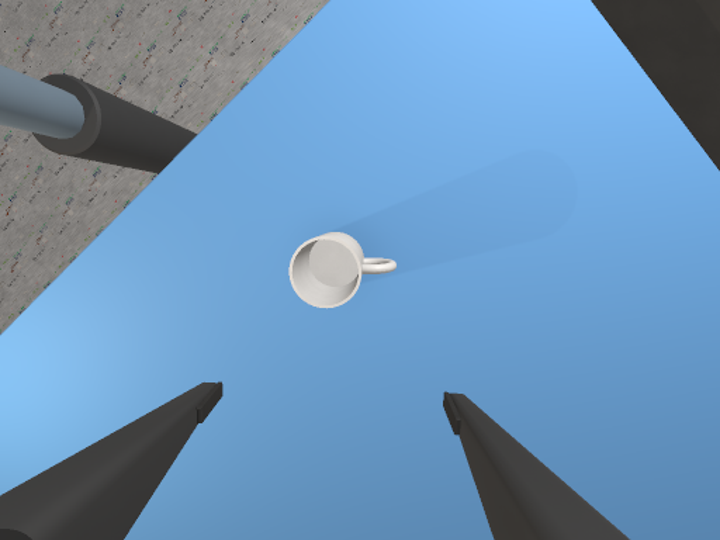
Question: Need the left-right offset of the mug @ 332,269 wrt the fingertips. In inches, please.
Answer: Left 1.0 inches.

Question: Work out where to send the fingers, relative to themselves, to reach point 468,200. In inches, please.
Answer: Right 5.4 inches / up 3.4 inches / forward 11.9 inches.

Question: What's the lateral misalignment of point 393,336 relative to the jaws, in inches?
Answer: Right 1.9 inches.

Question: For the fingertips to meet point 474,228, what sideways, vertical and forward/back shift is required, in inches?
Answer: Right 5.7 inches / up 2.0 inches / forward 11.9 inches.

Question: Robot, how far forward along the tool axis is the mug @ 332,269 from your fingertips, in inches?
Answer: Approx. 11.8 inches.

